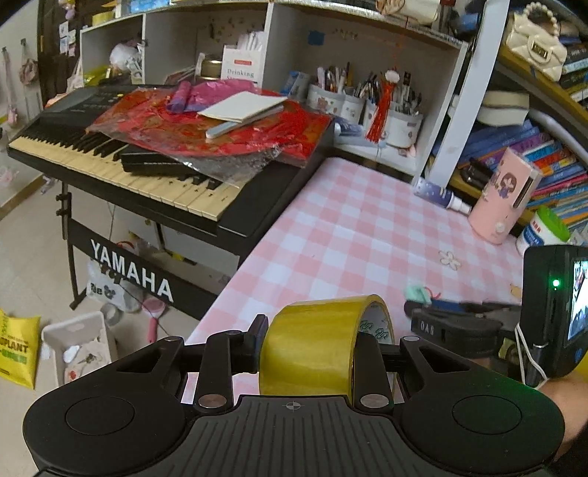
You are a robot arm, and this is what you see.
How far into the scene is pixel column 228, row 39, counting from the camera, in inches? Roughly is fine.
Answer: 28 inches
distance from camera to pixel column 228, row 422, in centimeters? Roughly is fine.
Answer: 5 centimeters
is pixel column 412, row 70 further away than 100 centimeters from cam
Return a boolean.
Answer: False
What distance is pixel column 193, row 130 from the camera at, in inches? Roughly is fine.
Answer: 16 inches
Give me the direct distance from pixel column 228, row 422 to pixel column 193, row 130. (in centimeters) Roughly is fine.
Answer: 43 centimeters
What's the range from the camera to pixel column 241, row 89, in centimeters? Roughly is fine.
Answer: 52 centimeters
